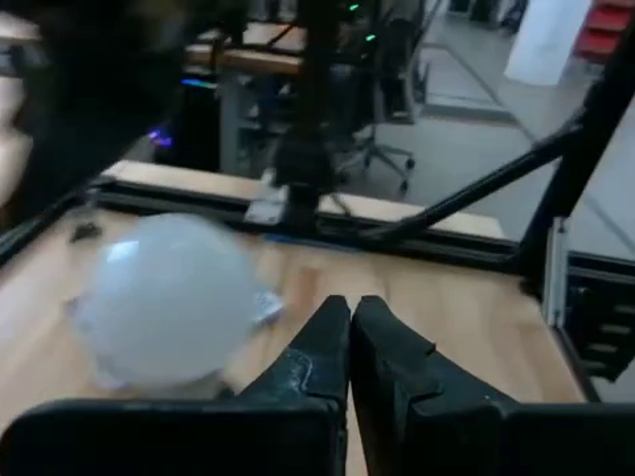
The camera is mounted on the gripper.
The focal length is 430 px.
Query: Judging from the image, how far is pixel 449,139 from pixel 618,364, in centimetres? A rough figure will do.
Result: 244cm
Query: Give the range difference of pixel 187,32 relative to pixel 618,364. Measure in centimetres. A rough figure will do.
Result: -53cm
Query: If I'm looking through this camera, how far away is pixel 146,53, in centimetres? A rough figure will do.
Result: 18cm
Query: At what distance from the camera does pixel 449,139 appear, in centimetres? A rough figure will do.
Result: 295cm
